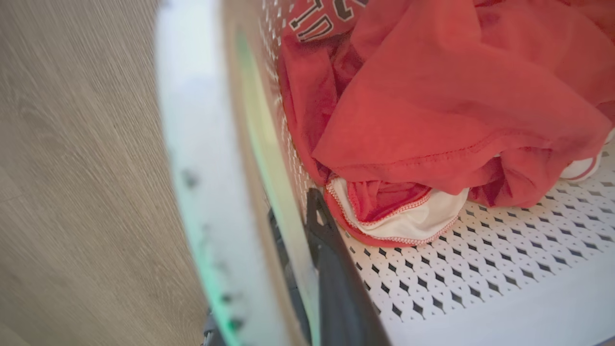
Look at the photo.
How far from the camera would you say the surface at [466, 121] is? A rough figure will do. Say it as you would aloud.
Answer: one hundred twenty-three millimetres
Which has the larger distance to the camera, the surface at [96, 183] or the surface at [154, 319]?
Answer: the surface at [154, 319]
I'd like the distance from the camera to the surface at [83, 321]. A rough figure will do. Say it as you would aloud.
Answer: three hundred sixty-two millimetres
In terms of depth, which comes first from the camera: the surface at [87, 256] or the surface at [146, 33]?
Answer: the surface at [146, 33]
